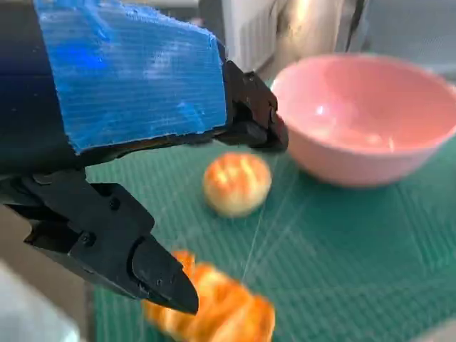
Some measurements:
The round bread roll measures 7.5 cm across.
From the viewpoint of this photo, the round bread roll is 29.6 cm away.
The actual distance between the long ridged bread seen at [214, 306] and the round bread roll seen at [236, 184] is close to 12.7 cm.
